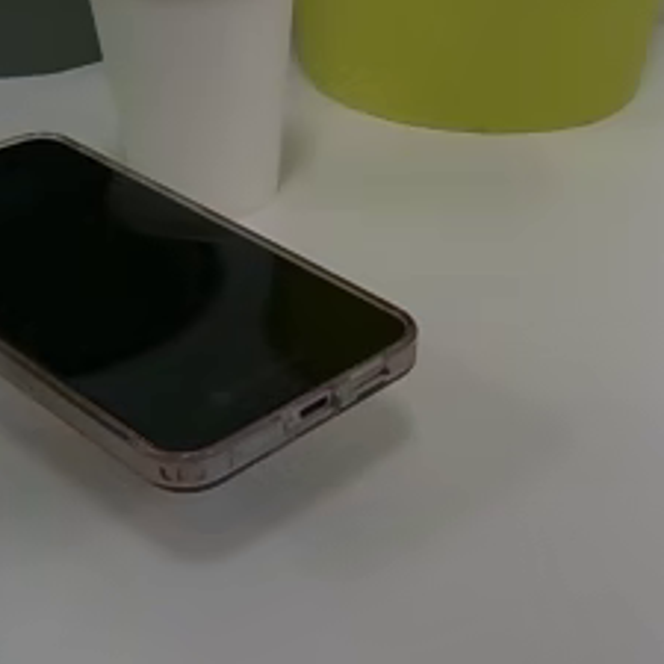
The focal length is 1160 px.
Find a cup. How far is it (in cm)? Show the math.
Position in the image: (187, 51)
Edges: (104, 62), (289, 73)
Size in pixels = sqrt((289 - 104)**2 + (73 - 62)**2) = 185 px
Actual size ~ 6.0 cm
Depth = focal length * actual size / size in pixels = 1160 * 6.0 / 185 = 37.6 cm
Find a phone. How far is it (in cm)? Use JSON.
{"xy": [119, 296], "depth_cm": 28.8}
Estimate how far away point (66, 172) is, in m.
0.34
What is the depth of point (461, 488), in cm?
29.9
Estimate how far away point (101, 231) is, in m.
0.31
